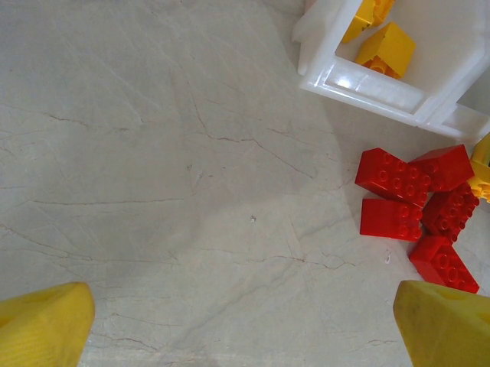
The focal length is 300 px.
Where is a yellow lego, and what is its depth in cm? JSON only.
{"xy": [387, 53], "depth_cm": 24.7}
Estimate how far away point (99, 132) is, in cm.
19.3
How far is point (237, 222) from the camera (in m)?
0.221
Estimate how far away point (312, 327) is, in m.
0.235
